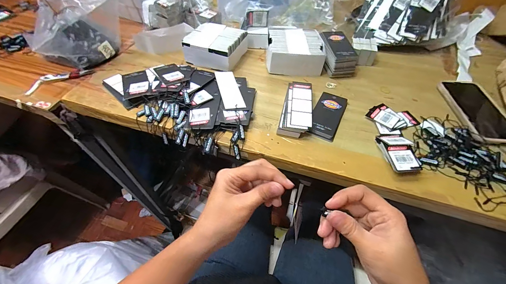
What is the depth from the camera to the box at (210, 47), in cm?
50.6
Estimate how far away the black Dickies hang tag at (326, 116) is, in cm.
40.5
